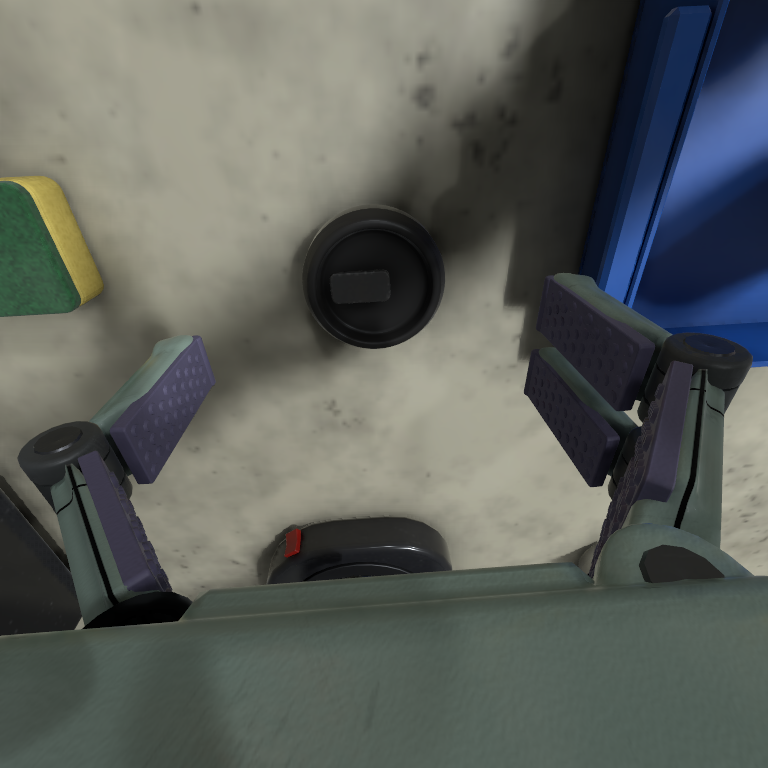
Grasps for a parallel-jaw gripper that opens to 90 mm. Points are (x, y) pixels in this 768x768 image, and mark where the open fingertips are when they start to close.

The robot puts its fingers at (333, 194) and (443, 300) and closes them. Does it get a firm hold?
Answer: Yes

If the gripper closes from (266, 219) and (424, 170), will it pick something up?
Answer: No

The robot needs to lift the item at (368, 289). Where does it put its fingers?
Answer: [[299, 279], [447, 266]]

